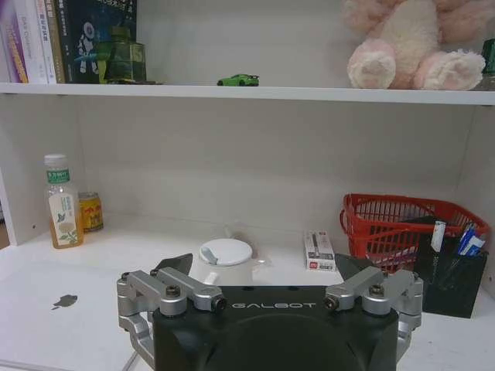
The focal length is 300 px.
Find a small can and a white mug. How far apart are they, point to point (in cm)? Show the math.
Small can: pixel (90, 201), depth ≈ 72.8 cm
White mug: pixel (224, 260), depth ≈ 45.0 cm
Difference across the image ≈ 35.5 cm
Depth difference = 72.8 - 45.0 = 27.8 cm
Total distance = √(difference across the image² + depth difference²) = √(35.5² + 27.8²) = 45.1 cm
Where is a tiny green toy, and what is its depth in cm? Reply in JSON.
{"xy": [237, 80], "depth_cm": 54.6}
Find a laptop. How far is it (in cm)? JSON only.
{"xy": [59, 322], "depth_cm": 43.6}
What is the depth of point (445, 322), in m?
0.472
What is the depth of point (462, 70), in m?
0.441
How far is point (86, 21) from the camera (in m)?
0.599
